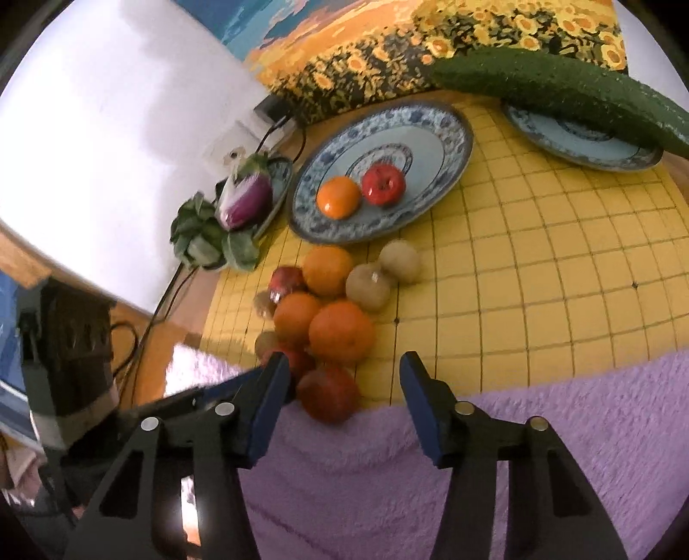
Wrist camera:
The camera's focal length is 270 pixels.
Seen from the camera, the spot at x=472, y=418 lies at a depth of 6.2 cm.
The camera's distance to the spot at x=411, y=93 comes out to 26.1 cm.
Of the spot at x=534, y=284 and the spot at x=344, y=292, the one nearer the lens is the spot at x=534, y=284.
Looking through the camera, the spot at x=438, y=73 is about 16.5 cm away.
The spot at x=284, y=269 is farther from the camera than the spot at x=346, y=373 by 5.3 cm.
